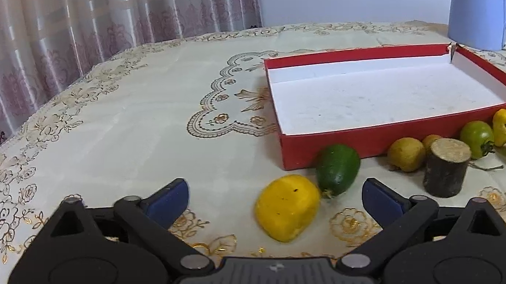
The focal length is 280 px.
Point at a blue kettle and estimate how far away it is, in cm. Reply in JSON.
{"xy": [480, 21], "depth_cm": 44.9}
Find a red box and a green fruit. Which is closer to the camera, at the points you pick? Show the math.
Red box: pixel (326, 95), depth ≈ 32.5 cm
Green fruit: pixel (338, 161), depth ≈ 18.8 cm
Depths: 18.8 < 32.5
Closer to the camera: green fruit
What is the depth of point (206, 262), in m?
0.06
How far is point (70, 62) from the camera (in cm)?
64.1
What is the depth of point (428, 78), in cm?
34.7
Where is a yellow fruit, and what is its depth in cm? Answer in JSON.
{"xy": [287, 204], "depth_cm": 16.2}
